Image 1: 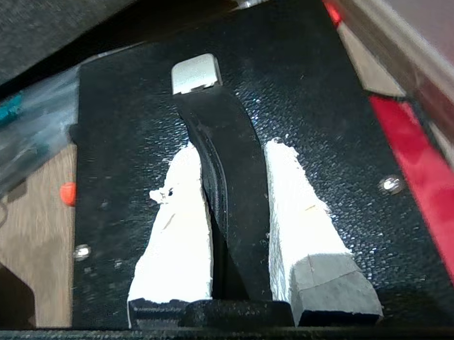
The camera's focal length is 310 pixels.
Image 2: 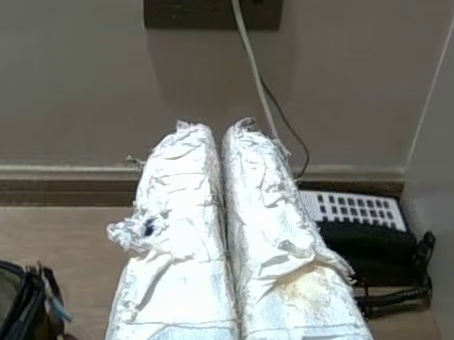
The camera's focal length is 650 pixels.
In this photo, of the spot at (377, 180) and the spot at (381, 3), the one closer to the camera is the spot at (381, 3).
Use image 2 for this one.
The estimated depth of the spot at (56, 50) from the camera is 85.0 centimetres.
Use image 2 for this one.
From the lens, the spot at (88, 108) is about 91.6 centimetres away.
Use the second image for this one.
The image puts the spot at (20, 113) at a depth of 91.4 centimetres.
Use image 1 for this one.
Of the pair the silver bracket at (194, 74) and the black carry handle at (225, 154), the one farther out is the silver bracket.
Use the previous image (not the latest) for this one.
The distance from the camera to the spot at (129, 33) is 54.6 centimetres.
